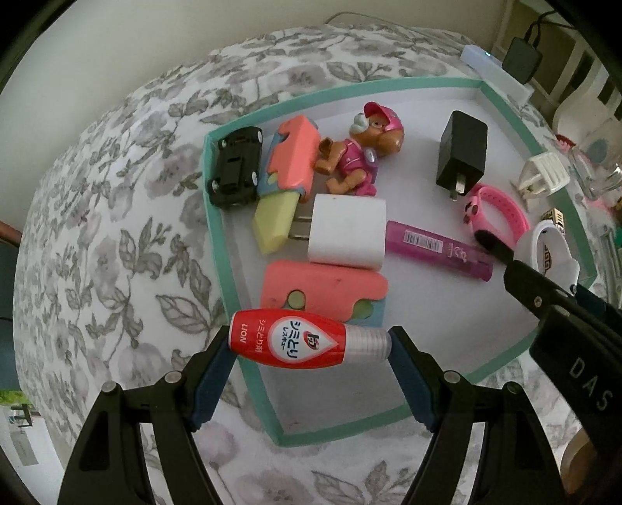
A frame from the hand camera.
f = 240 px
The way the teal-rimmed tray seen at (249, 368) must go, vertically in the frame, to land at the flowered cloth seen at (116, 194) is up.
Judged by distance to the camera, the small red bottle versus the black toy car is closer.
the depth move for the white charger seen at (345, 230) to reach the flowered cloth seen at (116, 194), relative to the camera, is farther
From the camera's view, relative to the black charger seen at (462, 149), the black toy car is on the left.
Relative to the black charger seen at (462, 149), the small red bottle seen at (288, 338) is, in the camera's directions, 109 millimeters left, 108 millimeters down and 19 millimeters back.
